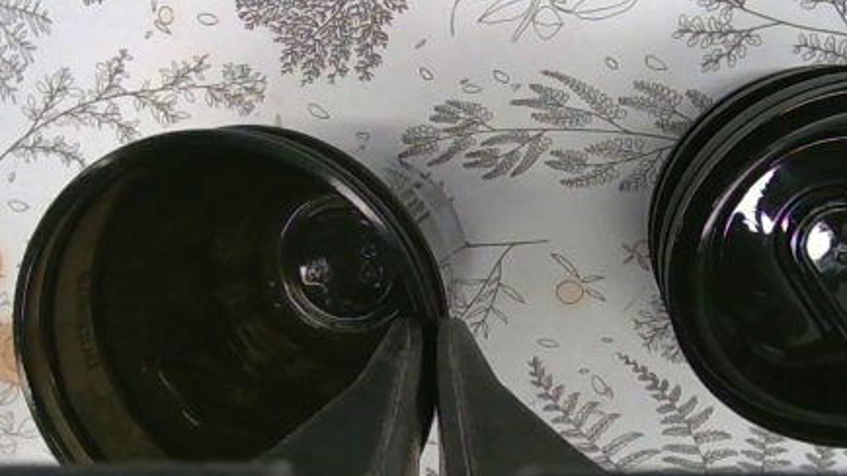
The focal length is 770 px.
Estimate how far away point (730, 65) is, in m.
0.229
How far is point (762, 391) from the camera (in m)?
0.190
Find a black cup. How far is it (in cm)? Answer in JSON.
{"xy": [217, 276], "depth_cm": 20.2}
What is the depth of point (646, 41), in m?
0.234
